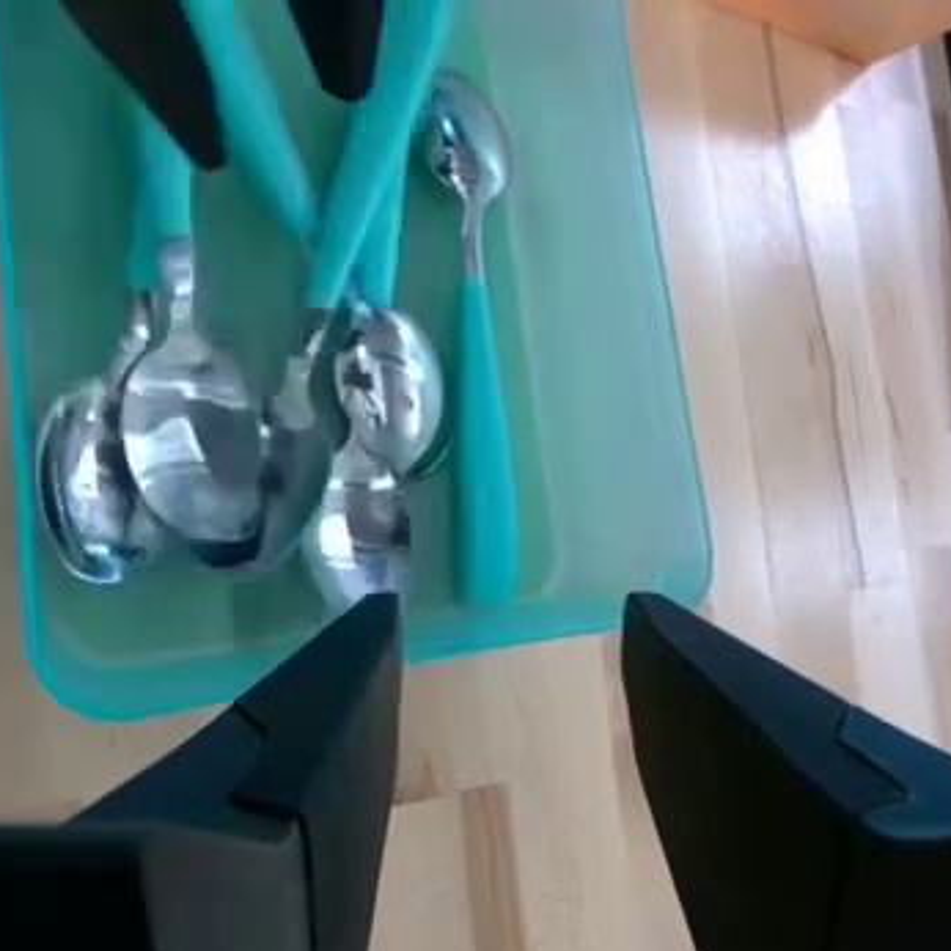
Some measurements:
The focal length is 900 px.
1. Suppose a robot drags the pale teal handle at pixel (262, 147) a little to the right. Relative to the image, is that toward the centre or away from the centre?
toward the centre
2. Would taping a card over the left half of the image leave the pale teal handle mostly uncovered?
no
